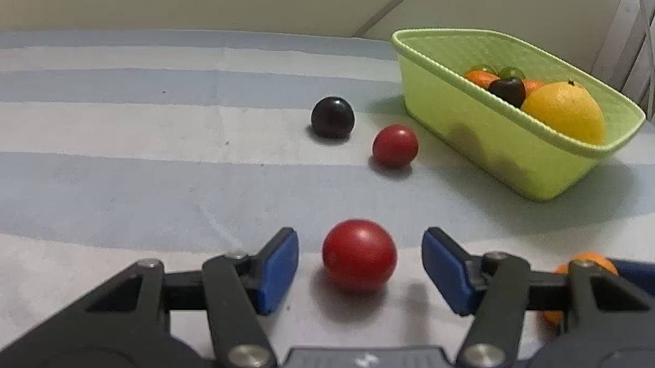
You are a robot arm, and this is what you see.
Scanning the photo bottom row first and moving up, which gets encountered earlier, the dark plum or the red round fruit located at 358,255? Return JSON.
Answer:
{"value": "the red round fruit"}
If a background remover erased everything farther away than the nearer of the red round fruit located at 358,255 and the dark plum, would the red round fruit located at 358,255 be erased? Return JSON.
Answer:
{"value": "no"}
Suppose the red round fruit located at 358,255 and the dark plum traded spots. Would the red round fruit located at 358,255 then be nearer the camera than the dark plum? Return JSON.
Answer:
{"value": "no"}
